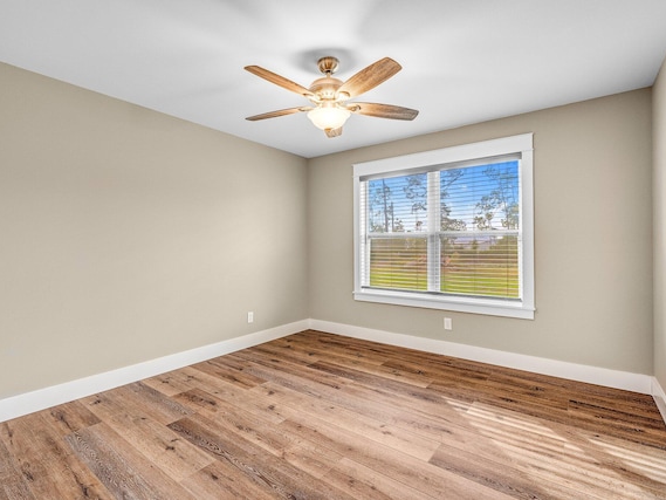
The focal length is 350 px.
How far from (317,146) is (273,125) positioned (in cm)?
89

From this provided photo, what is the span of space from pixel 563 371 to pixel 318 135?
131 inches

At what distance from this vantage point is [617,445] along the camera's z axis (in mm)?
2084

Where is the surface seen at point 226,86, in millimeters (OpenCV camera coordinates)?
(-841, -1292, 2731)

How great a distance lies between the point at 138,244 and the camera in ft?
10.3

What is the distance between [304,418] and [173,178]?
251cm

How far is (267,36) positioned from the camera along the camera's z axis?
209 centimetres

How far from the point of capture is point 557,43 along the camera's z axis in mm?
2169

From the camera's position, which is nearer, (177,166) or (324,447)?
(324,447)

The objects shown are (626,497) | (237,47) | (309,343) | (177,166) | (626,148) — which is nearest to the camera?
(626,497)

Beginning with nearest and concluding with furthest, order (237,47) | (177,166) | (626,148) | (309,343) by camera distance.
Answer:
(237,47)
(626,148)
(177,166)
(309,343)

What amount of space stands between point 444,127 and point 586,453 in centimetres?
299

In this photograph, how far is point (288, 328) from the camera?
464cm

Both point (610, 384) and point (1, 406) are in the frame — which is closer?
point (1, 406)

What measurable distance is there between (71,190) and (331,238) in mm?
2875

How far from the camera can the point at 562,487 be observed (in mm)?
1737

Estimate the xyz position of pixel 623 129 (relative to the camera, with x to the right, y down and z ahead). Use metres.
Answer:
(2.37, -0.99, 2.84)

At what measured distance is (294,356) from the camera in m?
3.77

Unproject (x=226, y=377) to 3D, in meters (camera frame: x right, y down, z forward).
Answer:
(-0.98, 1.17, 3.18)

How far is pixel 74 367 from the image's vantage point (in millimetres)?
2724

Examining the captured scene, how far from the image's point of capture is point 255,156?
420 cm

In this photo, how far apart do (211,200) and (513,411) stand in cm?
334

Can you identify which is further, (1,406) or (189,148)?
(189,148)
